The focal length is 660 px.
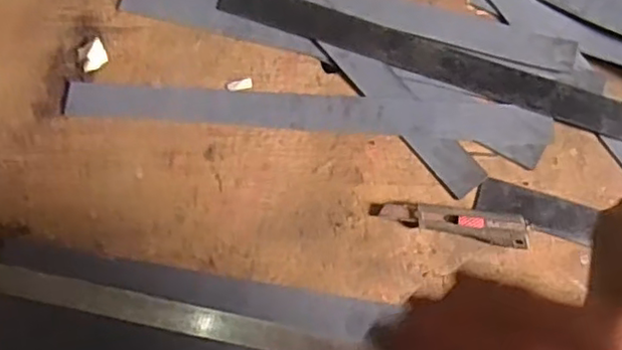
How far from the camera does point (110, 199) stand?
870 mm

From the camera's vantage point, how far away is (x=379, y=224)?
0.811 m

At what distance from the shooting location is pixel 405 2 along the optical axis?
886 millimetres

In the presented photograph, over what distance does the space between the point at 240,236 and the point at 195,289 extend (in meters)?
0.076

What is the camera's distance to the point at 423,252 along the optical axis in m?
0.791

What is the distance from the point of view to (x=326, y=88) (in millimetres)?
873

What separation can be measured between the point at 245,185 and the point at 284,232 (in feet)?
0.255

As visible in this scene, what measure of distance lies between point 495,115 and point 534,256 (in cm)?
18.6

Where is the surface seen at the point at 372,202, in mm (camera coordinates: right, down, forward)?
(79, 34, 820)

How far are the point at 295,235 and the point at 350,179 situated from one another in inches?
3.74

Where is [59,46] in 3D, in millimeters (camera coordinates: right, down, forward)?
(-313, -168, 954)

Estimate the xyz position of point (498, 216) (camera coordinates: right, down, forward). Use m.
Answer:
(0.227, 0.051, 0.772)

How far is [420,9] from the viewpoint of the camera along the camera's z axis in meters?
0.878

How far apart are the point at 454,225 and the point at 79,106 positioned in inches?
19.72

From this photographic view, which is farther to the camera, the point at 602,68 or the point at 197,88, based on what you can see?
the point at 197,88

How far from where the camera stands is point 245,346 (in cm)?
80.1

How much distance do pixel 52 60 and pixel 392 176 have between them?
46.5cm

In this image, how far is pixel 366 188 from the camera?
826 mm

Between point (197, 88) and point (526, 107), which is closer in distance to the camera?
point (526, 107)

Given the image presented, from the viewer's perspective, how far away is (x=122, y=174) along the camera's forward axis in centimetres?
88.3
